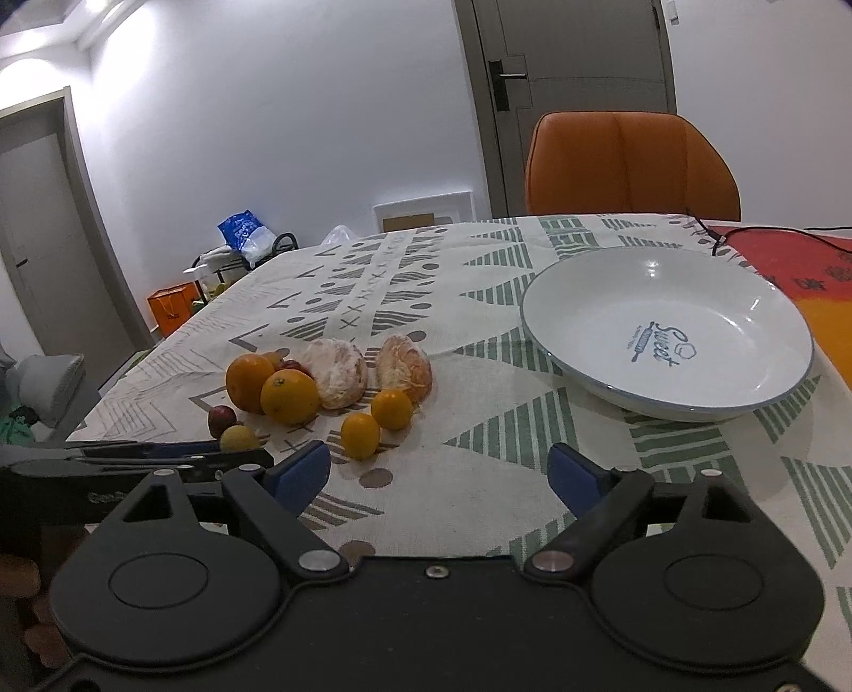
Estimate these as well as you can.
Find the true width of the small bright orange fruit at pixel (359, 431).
That'd be about 0.023 metres.
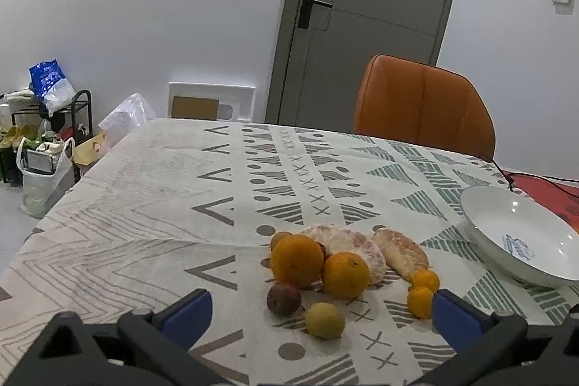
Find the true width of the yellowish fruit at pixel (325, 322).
That'd be about 0.029 metres.
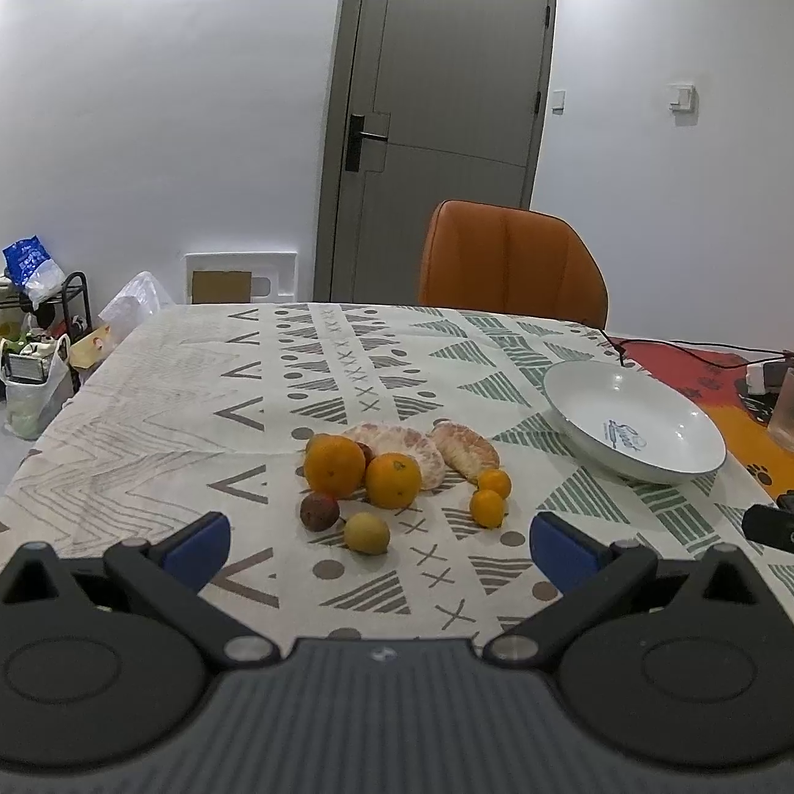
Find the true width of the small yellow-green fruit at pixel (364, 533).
That'd be about 0.029 metres.
